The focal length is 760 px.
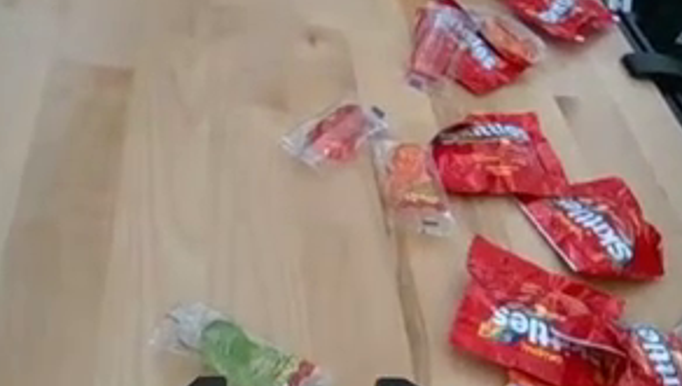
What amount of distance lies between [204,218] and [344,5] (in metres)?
0.252

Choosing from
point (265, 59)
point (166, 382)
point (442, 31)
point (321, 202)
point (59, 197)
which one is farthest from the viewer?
point (442, 31)

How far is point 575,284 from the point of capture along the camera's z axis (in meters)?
0.388

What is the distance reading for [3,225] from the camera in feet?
1.114

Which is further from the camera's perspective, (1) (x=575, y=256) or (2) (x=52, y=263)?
(1) (x=575, y=256)

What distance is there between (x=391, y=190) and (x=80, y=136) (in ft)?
0.562

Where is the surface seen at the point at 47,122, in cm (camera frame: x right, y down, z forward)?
(-15.9, -3.8, 40.1)

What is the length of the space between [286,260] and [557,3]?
0.371 m

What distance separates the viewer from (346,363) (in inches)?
13.05

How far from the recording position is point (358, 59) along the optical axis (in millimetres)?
521

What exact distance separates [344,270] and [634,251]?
0.160 m

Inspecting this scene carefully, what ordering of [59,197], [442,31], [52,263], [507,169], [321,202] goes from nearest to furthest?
[52,263] < [59,197] < [321,202] < [507,169] < [442,31]

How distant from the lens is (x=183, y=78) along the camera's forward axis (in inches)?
18.08

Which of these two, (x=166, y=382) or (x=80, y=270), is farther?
(x=80, y=270)

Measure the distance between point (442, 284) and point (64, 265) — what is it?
0.183 m

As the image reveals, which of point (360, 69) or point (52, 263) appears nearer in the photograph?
point (52, 263)

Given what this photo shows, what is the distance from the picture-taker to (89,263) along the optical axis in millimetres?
336

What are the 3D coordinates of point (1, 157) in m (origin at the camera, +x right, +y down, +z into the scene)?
(-0.173, -0.018, 0.372)

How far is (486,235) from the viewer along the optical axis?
42.0 centimetres

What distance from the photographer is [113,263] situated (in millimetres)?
340

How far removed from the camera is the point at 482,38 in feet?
1.819

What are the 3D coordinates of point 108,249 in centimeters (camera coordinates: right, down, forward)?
(-10.9, 2.6, 34.5)

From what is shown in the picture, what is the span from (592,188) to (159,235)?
254mm
